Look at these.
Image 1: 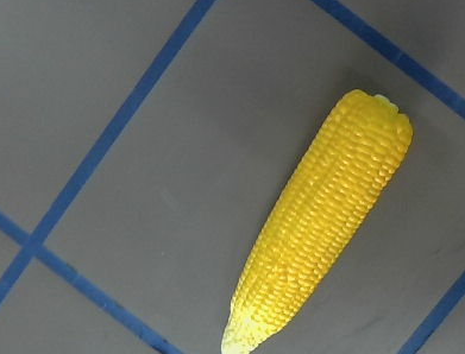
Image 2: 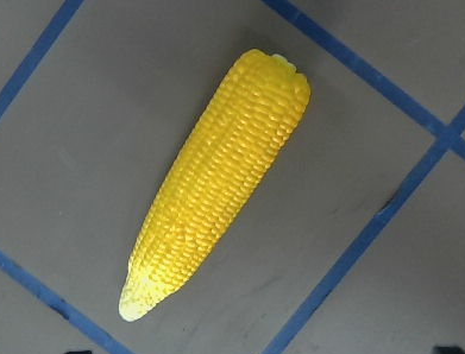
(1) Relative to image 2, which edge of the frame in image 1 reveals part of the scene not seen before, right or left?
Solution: left
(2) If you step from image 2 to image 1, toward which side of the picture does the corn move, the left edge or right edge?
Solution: right edge
